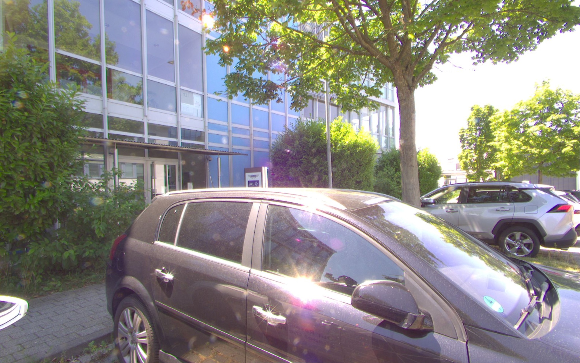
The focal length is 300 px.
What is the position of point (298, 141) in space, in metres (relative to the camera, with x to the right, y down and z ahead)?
(0.30, -1.65, 11.21)

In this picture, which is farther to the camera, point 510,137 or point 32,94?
point 510,137

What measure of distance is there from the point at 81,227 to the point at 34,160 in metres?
1.52

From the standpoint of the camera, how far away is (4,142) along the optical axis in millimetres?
3714

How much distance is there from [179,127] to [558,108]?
75.2 feet

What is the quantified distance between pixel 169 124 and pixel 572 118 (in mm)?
24027

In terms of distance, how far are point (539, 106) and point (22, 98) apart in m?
25.1

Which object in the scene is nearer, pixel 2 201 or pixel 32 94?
pixel 2 201

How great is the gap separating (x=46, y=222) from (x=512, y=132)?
999 inches

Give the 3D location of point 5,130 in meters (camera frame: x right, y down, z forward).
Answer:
(-3.67, -0.70, 3.82)

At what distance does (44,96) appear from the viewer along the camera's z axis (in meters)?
4.22

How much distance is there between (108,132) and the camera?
8.63 meters

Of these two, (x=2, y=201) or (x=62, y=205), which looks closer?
(x=2, y=201)

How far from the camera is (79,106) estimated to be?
4.93 metres

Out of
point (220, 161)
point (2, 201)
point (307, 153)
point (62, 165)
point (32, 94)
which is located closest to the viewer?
point (2, 201)

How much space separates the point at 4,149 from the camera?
3.75 metres

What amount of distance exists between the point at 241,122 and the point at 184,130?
8.60 feet

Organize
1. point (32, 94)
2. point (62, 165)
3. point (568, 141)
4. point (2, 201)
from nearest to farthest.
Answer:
point (2, 201) < point (32, 94) < point (62, 165) < point (568, 141)

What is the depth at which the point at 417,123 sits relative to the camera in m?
5.10

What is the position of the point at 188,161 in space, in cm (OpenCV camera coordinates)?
(-417, -99, 1220)

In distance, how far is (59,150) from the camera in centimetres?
440

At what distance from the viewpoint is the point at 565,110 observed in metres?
18.5

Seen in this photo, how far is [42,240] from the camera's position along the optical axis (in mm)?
5026
